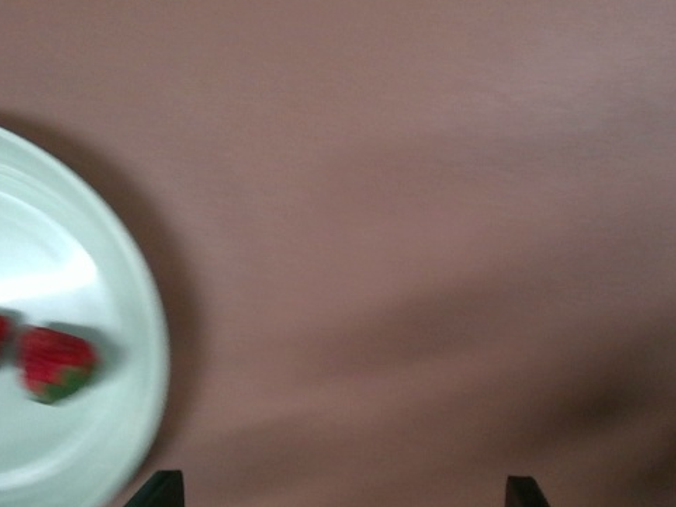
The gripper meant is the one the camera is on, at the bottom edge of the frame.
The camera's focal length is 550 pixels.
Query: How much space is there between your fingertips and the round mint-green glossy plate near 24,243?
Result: 7.4 in.
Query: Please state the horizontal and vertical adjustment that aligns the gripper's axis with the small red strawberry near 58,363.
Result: 5.0 in to the left, 1.2 in up.
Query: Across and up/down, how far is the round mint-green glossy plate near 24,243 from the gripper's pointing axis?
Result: 5.9 in to the left, 3.2 in up.
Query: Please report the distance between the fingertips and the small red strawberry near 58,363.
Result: 5.8 in.
